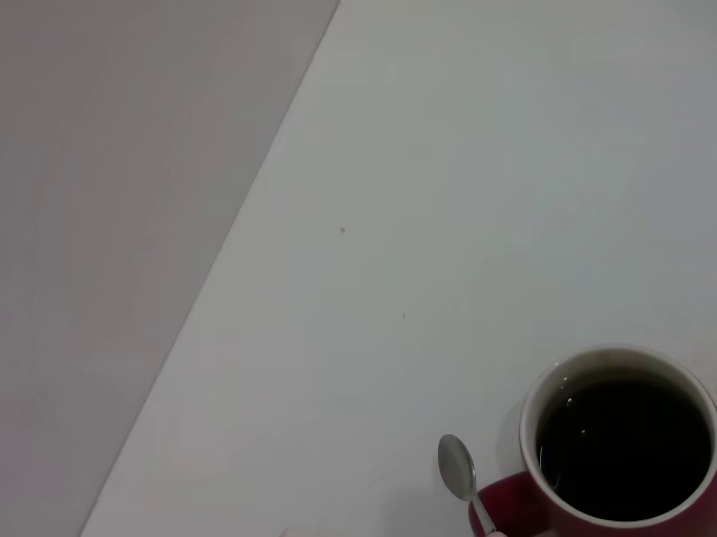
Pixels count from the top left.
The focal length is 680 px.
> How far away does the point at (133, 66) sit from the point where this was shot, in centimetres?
46.2
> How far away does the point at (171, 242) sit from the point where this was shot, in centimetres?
52.0
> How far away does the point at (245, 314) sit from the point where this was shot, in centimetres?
52.9
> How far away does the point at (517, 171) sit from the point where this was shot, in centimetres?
48.6
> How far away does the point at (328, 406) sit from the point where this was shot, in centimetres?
45.9
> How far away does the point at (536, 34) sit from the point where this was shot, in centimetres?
54.5
